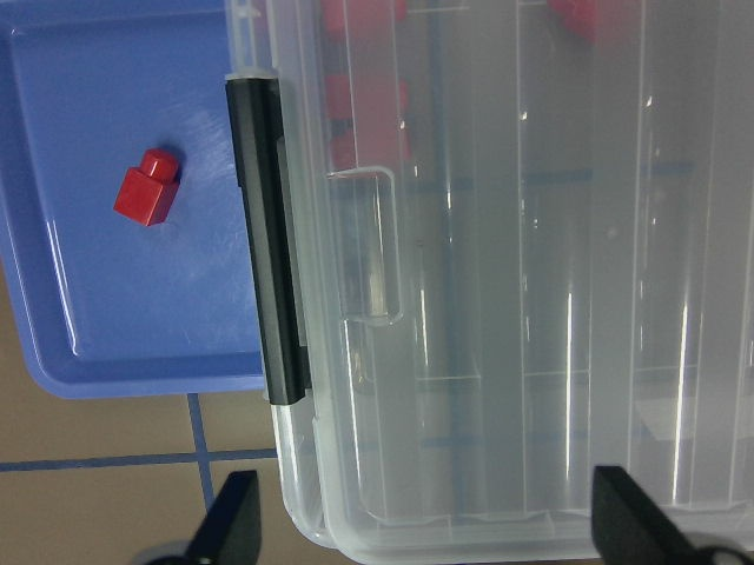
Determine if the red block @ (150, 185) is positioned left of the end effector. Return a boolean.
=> True
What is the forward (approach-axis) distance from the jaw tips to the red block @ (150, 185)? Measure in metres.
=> 0.276
